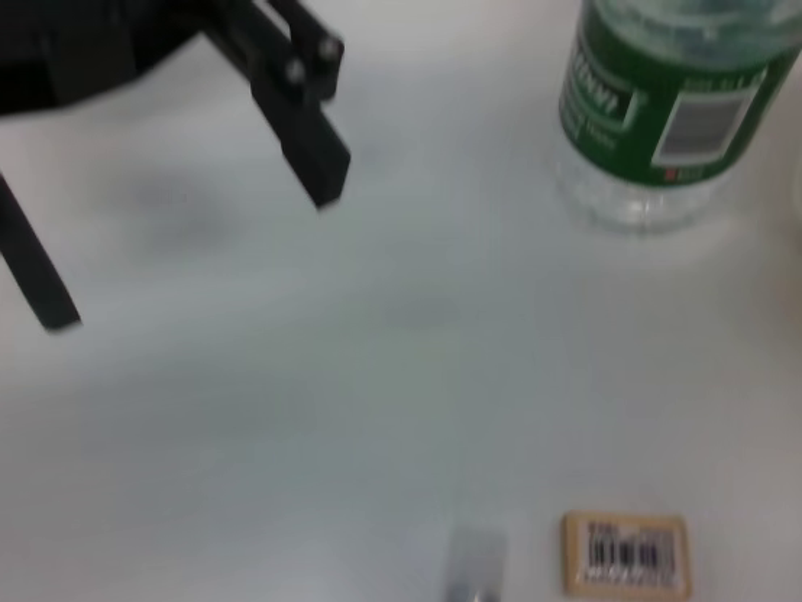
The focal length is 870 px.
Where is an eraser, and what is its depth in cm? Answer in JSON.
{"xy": [623, 556], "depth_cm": 22.8}
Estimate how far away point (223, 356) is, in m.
0.271
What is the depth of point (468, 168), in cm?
30.3
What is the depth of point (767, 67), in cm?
21.4
